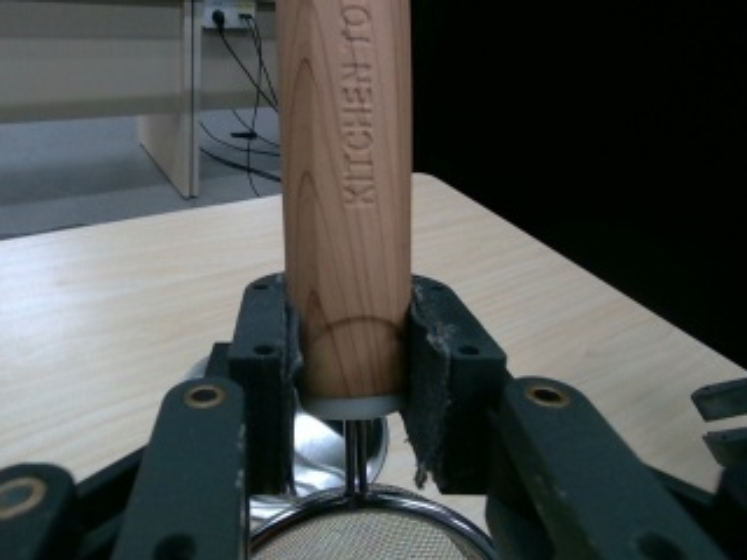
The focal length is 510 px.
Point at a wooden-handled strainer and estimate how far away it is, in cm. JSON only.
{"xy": [346, 211], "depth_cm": 9.2}
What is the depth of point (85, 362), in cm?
35.9
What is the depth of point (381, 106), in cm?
9.2
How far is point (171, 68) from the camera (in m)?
1.588
